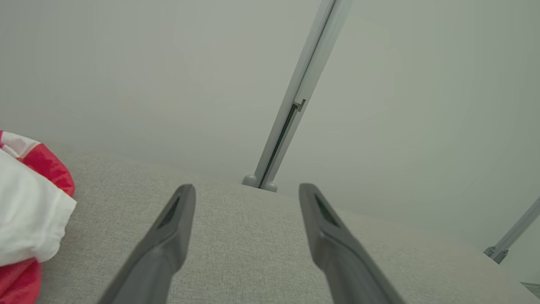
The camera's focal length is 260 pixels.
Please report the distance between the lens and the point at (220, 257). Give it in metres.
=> It's roughly 0.269 m from the lens.
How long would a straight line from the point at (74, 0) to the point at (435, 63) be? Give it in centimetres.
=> The distance is about 89.4 cm.
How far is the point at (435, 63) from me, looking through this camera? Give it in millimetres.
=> About 732 mm from the camera.
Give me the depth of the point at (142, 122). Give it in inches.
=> Estimated at 27.0 in.
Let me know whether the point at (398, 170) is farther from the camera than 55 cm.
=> yes
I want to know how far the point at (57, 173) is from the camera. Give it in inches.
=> Around 10.5 in.
